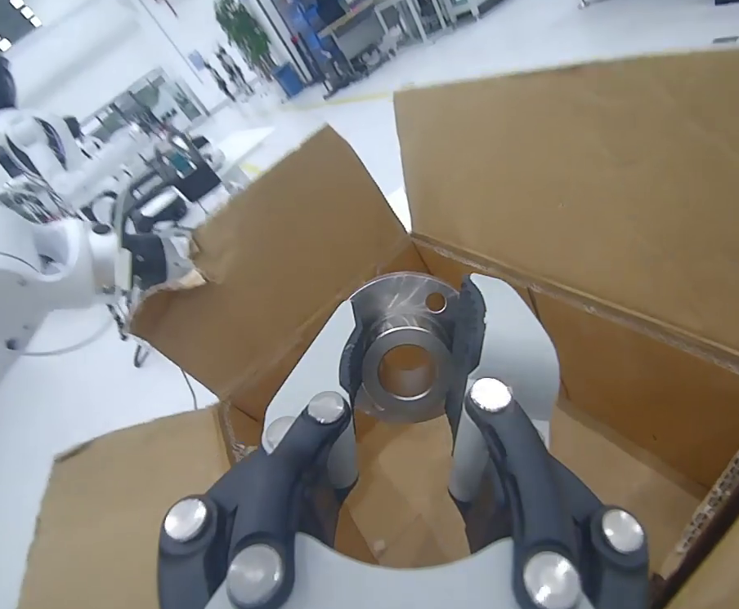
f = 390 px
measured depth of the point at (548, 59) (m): 2.5
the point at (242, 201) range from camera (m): 0.3
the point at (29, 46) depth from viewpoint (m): 5.6
